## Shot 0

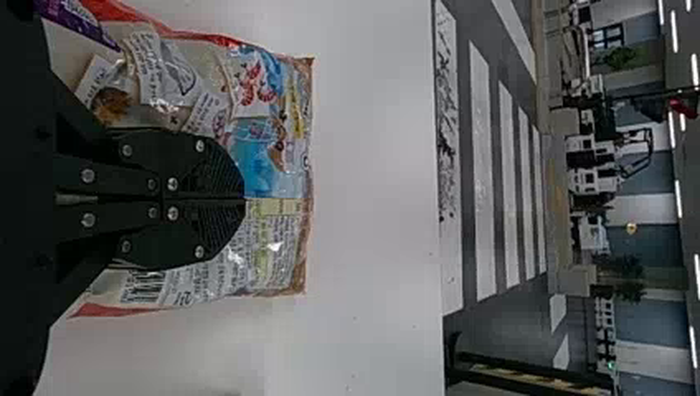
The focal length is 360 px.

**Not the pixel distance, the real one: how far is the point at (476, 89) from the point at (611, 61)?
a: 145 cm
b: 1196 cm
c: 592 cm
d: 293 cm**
b

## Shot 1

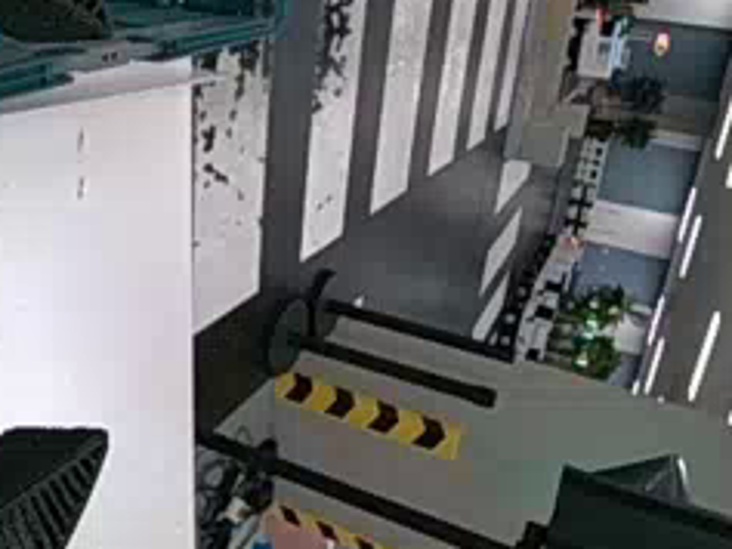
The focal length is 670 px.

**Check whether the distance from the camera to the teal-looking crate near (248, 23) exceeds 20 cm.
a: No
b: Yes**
b

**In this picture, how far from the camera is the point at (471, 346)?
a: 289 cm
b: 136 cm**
a

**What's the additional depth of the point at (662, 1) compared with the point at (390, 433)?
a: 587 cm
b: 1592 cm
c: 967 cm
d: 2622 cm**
c

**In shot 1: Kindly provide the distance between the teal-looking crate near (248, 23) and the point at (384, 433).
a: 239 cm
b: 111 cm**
a

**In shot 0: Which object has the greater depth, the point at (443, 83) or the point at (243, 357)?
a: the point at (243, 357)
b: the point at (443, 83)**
b

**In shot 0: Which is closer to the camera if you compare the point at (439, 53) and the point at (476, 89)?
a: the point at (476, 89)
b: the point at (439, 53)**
b

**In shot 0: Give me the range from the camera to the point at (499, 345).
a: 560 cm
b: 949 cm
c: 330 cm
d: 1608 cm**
c

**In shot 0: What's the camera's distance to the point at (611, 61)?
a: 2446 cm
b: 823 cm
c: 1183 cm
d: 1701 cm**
c

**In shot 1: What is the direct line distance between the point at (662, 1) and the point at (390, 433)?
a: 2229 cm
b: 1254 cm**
b

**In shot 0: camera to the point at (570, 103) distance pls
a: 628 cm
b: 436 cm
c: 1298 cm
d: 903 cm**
a

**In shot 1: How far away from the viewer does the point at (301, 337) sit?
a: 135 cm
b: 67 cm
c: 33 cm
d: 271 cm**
d

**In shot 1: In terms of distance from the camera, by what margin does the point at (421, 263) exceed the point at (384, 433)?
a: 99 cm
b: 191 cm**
b

